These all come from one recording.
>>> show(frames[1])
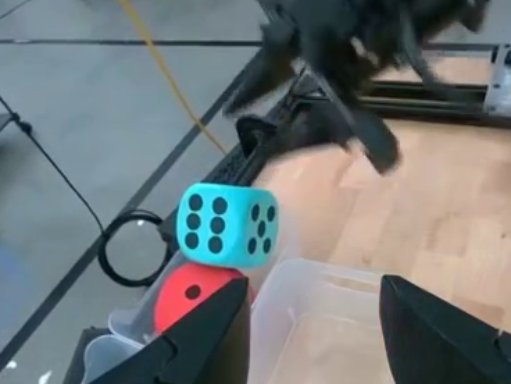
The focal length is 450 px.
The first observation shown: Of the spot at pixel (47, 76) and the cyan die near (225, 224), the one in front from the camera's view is the cyan die near (225, 224).
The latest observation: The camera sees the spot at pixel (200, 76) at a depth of 281.9 cm.
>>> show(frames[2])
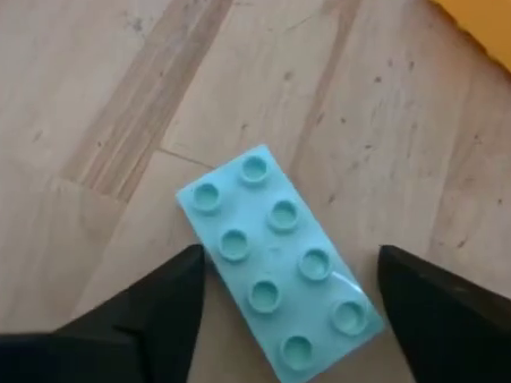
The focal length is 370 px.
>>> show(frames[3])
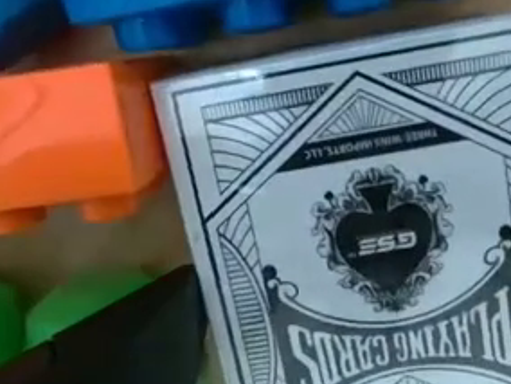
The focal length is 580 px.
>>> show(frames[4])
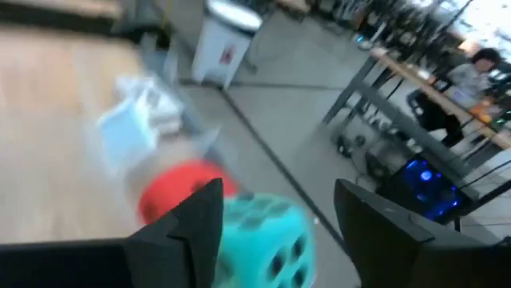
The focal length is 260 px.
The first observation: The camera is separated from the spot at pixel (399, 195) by 56.9 cm.
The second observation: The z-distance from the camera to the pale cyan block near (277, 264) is 9.7 cm.
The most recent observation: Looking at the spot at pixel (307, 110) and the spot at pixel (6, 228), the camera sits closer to the spot at pixel (6, 228).
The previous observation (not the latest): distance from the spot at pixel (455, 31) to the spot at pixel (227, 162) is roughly 4.2 cm
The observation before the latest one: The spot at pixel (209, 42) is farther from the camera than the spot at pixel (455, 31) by 2.4 cm.
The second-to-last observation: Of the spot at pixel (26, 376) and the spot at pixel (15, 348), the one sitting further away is the spot at pixel (15, 348).
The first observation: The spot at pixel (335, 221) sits 56.6 cm from the camera.
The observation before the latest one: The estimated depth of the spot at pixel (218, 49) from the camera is 11.0 cm.
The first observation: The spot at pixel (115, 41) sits 361.5 cm from the camera.
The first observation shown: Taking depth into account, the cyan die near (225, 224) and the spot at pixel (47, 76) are 348.7 cm apart.
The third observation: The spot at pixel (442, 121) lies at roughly 9.0 cm from the camera.
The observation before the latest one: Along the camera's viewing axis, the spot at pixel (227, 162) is 9.7 cm out.
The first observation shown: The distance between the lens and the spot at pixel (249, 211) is 46.4 cm.
